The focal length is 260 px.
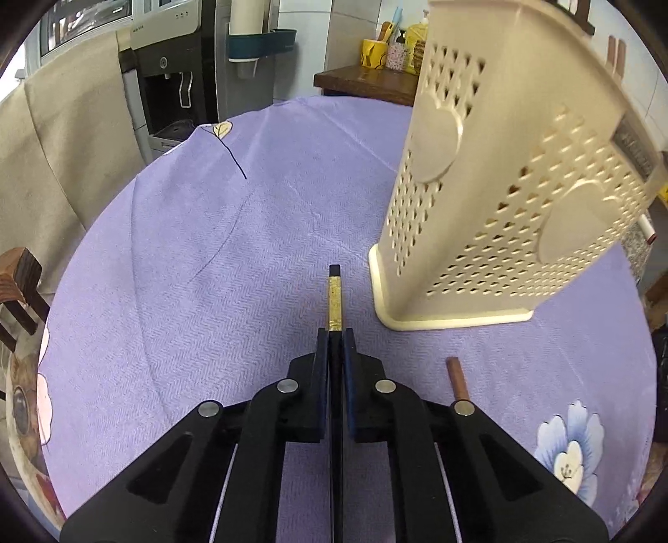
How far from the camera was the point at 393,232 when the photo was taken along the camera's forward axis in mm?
135

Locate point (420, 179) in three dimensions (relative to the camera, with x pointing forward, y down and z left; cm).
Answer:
(9.4, -3.6, -3.5)

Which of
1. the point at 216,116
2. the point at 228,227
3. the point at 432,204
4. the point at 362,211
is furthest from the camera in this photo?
the point at 216,116

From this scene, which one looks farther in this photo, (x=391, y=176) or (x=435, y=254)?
(x=391, y=176)

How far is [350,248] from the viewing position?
16.8 cm

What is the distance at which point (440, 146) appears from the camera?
7.5cm

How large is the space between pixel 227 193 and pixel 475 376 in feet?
0.713

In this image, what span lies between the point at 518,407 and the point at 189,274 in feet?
0.736

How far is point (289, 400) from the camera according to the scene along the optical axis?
0.236ft

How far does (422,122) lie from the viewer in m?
0.087

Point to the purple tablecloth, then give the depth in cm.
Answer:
(209,271), 14.5 cm

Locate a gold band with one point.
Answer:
[335,293]

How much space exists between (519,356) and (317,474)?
0.477ft

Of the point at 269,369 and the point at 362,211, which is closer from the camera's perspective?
the point at 269,369

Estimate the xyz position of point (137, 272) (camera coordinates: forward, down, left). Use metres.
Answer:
(0.137, 0.002, 0.133)

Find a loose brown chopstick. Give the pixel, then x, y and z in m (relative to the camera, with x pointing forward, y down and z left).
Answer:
[457, 377], at (0.122, 0.060, -0.069)

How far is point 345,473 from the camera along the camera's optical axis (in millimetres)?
92

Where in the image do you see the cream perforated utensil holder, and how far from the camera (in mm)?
[501,188], 56 mm

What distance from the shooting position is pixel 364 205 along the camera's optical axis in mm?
193

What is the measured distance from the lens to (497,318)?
14.3cm

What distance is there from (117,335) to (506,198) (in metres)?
0.197
